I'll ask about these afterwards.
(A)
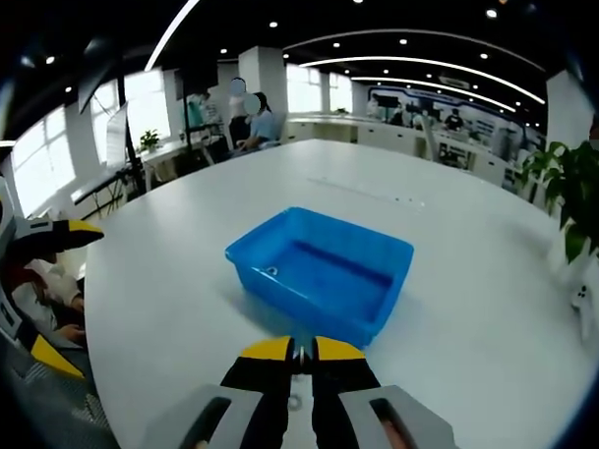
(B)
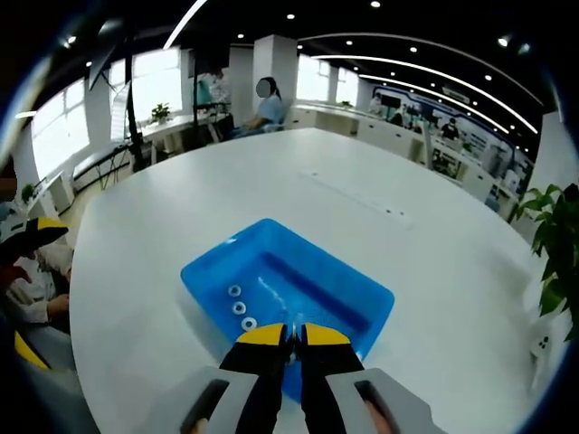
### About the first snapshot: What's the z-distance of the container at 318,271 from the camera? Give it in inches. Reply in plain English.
It's about 9.7 inches away.

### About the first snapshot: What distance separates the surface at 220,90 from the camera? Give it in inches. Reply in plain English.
The surface at 220,90 sits about 144.8 inches away.

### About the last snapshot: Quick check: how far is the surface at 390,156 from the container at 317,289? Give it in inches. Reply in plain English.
approx 28.6 inches

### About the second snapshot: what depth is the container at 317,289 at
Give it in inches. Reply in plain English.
Depth: 8.2 inches.

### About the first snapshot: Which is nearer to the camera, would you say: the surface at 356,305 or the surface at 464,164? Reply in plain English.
The surface at 356,305.

